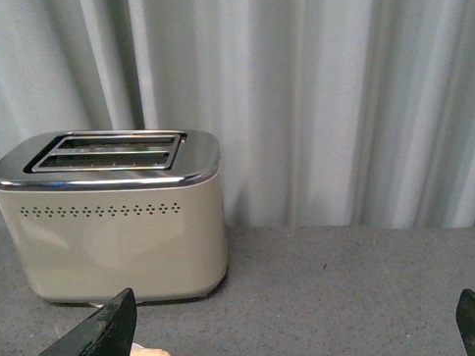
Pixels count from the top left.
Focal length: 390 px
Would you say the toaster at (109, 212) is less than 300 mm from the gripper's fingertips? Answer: No.
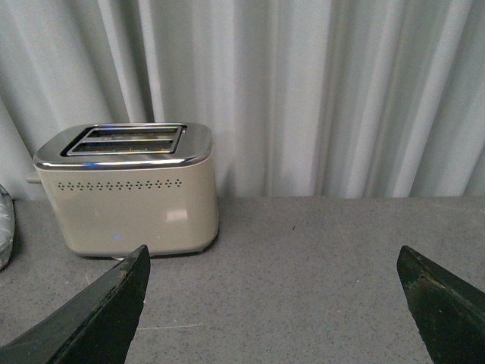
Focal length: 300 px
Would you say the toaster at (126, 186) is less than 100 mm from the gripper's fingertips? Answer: No.
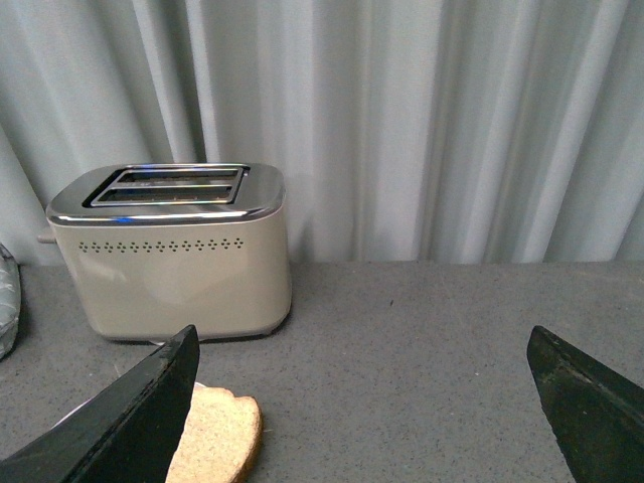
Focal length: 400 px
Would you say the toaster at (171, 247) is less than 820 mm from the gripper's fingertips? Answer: Yes.
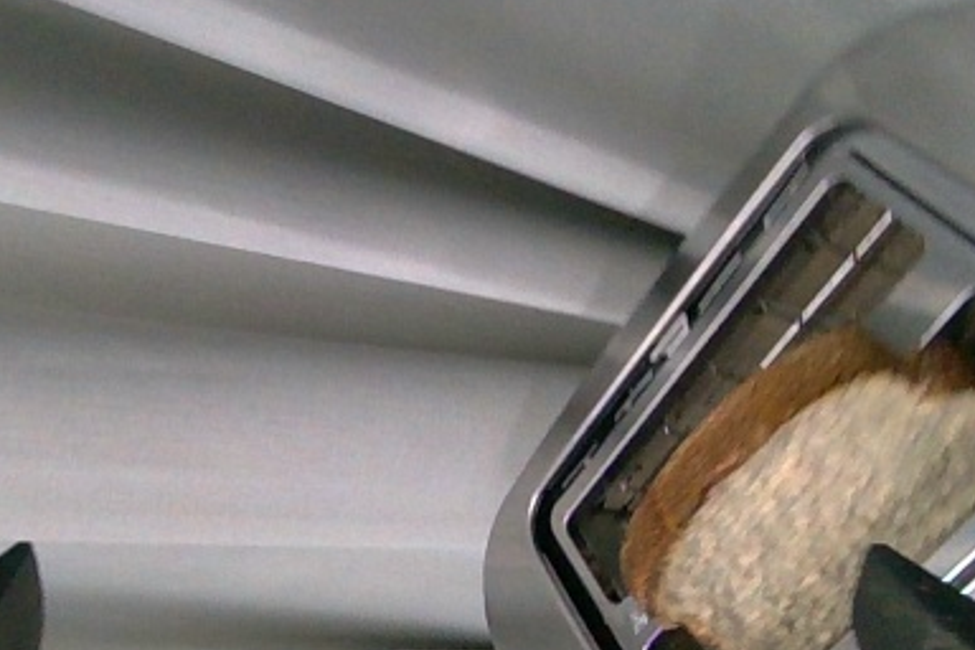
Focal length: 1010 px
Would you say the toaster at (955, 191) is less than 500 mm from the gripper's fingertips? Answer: Yes.
